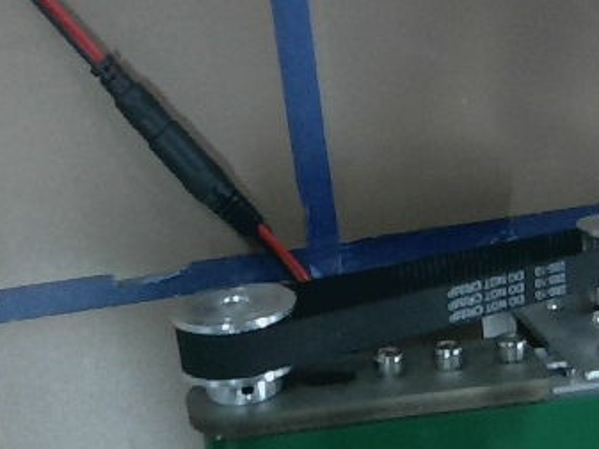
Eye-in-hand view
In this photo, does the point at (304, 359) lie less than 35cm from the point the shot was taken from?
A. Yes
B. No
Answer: A.
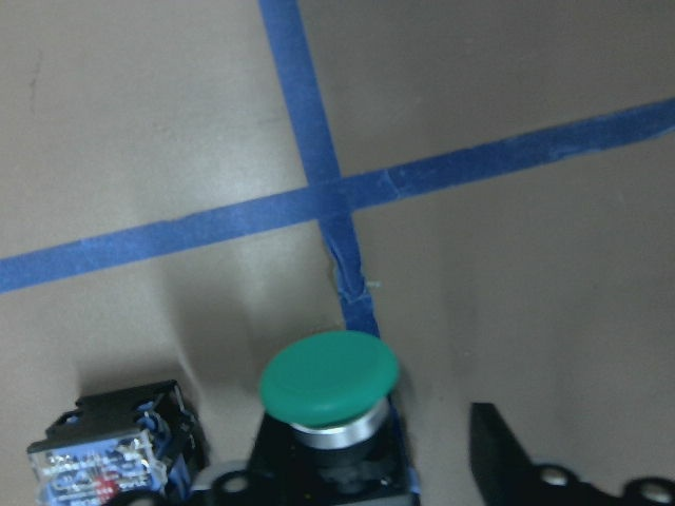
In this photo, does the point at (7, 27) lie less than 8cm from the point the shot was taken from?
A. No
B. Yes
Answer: A.
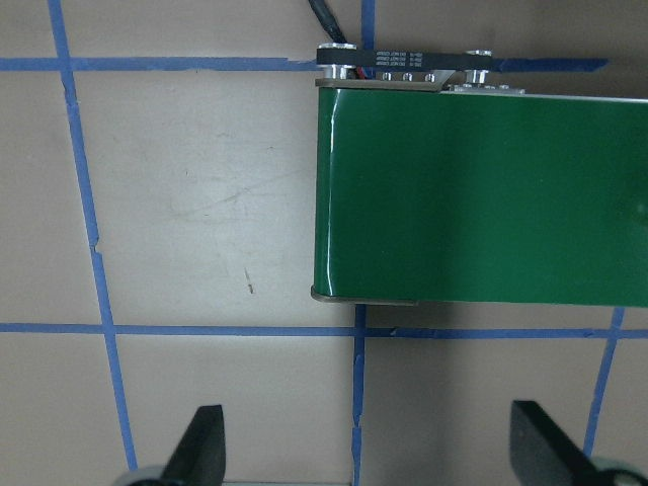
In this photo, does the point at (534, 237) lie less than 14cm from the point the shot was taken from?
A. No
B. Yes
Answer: A.
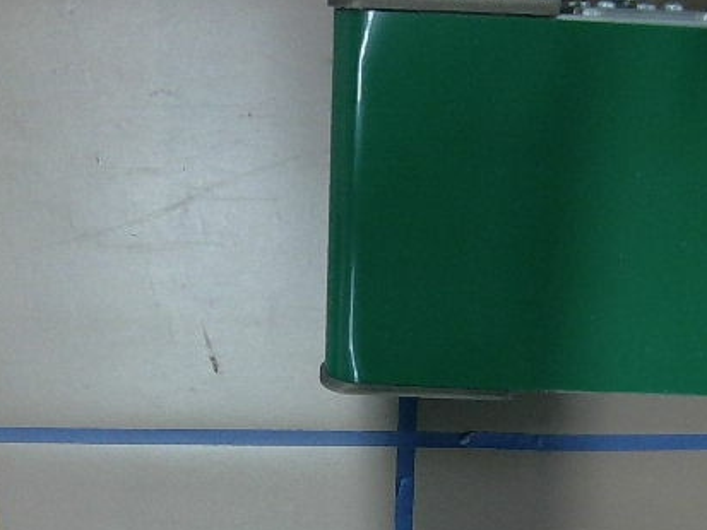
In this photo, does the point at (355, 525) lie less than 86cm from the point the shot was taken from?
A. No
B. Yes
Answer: B.
